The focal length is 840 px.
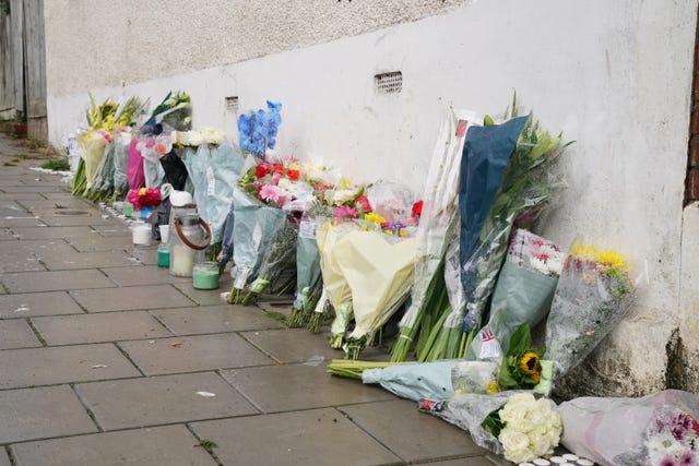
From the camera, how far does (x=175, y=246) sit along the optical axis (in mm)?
5867

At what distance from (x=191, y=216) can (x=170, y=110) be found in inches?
110

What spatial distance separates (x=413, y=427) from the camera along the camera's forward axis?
3.35 m

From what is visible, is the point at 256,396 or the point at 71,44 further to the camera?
the point at 71,44

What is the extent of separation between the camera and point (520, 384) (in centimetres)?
340

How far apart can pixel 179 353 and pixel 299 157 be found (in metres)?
2.51

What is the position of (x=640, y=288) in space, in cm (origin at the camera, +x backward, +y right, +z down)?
(-343, 119, 23)

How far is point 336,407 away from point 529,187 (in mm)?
1285

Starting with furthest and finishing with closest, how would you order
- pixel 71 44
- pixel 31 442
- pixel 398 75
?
1. pixel 71 44
2. pixel 398 75
3. pixel 31 442

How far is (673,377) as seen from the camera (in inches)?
128

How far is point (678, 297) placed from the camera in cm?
327

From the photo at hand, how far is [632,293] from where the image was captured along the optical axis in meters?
3.35

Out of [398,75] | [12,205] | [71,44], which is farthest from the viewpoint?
[71,44]

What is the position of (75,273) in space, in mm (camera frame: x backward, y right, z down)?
(-5773, -1887, 279)

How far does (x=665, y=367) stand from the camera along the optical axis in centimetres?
327

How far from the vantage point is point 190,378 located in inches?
150

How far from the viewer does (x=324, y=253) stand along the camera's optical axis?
14.7 feet

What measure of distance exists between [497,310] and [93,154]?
6.46m

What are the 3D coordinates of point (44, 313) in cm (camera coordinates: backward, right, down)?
(-476, -174, 46)

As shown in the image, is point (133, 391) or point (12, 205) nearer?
point (133, 391)

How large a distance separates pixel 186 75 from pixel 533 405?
20.5 feet

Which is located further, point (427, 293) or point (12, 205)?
point (12, 205)

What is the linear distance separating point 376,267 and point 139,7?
6.70 m
